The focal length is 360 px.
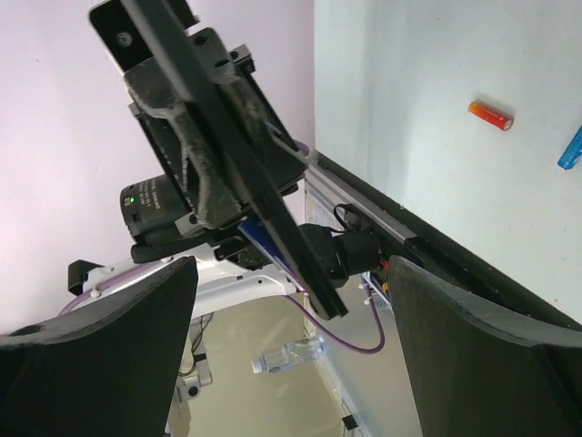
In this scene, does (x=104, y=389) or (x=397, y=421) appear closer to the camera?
(x=104, y=389)

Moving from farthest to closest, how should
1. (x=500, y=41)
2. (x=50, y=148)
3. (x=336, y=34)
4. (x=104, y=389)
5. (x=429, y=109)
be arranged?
(x=50, y=148) → (x=336, y=34) → (x=429, y=109) → (x=500, y=41) → (x=104, y=389)

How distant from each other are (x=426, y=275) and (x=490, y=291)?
0.293 m

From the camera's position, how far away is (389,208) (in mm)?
516

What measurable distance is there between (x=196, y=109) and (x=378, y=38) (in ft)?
1.400

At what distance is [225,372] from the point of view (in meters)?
0.994

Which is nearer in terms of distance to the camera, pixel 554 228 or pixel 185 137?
pixel 185 137

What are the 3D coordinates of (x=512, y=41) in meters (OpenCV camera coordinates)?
(0.174, -0.144, 0.281)

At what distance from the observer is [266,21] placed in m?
0.633

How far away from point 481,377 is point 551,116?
0.268m

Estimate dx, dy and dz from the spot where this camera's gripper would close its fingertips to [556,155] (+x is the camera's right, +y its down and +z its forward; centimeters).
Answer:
(19.9, -6.6, 11.6)

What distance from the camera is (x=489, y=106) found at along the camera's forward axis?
31.3 centimetres

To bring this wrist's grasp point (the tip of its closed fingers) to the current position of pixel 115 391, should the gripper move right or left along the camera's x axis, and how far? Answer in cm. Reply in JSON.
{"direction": "left", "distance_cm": 4.1}

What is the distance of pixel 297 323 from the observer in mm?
1057

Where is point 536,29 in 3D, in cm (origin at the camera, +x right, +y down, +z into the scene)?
(18.0, -14.3, 26.3)

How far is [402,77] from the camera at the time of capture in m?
0.422

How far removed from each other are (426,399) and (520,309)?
0.920ft

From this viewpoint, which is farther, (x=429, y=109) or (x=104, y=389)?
(x=429, y=109)

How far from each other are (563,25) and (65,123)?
692mm

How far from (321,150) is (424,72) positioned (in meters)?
0.336

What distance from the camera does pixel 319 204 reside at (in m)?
0.747

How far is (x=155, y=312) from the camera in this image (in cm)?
10.5

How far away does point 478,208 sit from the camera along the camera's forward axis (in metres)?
0.348

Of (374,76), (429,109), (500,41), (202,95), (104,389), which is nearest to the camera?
(104,389)

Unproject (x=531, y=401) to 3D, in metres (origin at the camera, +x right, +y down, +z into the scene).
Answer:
(0.041, 0.031, 0.061)

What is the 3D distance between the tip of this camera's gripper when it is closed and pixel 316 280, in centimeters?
3.1

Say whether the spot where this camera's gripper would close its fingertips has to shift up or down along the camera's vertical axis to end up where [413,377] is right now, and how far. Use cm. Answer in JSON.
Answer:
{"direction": "down", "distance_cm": 3.5}
